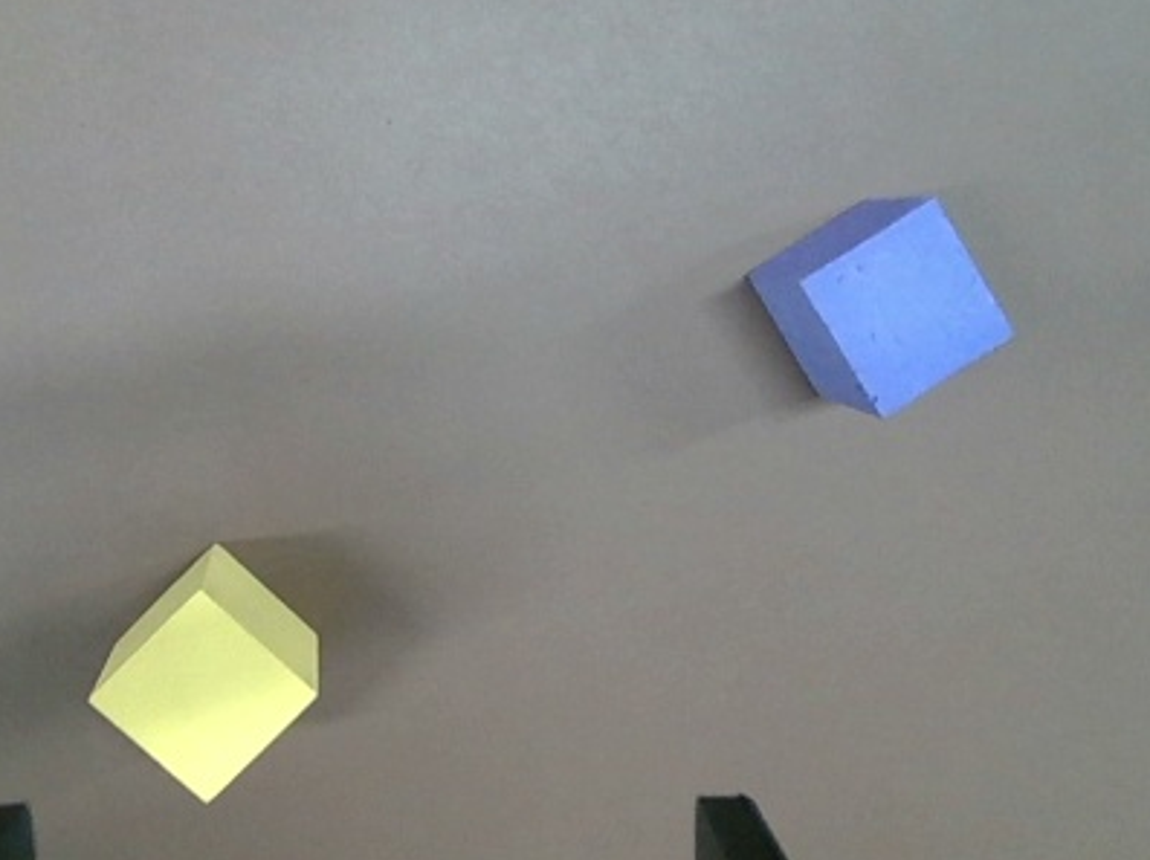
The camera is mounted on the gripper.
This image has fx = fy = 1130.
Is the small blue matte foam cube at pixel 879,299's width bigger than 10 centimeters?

No

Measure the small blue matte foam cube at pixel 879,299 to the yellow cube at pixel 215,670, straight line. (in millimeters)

Roughly 277 millimeters in a straight line.

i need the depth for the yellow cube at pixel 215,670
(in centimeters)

Looks like 40.9 centimeters.

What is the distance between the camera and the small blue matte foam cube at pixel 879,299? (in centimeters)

About 40.7 centimeters from the camera.

